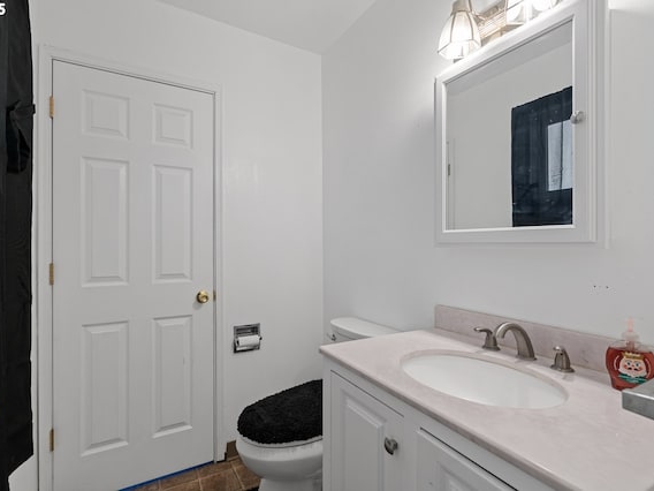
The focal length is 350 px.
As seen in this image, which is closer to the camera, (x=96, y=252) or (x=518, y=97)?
(x=518, y=97)

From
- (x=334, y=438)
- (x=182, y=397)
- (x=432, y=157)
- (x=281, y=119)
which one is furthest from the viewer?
(x=281, y=119)

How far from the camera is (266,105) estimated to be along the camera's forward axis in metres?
2.06

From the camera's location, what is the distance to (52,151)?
1.52 m

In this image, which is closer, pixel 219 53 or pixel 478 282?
pixel 478 282

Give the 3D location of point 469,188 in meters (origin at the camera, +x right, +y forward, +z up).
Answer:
(0.51, 1.25, 0.20)

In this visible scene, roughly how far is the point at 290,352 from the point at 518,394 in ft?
4.58

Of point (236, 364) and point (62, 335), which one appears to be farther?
point (236, 364)

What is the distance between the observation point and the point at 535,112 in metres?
1.05

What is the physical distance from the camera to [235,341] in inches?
76.1

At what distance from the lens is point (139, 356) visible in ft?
5.57

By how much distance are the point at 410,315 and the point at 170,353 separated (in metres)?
1.22

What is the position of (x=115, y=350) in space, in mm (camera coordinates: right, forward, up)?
(-1022, 1653, -509)

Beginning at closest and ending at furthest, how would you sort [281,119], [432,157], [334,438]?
[334,438] < [432,157] < [281,119]

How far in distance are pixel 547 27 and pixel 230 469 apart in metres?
2.26

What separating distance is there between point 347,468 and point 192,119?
5.74 ft

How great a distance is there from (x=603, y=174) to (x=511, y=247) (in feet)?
1.08

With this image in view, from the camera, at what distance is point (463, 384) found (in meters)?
1.07

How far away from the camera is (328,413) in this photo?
1139 mm

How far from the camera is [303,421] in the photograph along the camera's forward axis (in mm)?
1386

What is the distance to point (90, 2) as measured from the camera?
62.8 inches

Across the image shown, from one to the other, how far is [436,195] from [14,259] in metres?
1.45

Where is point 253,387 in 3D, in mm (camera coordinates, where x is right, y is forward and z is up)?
(-422, 1982, -819)
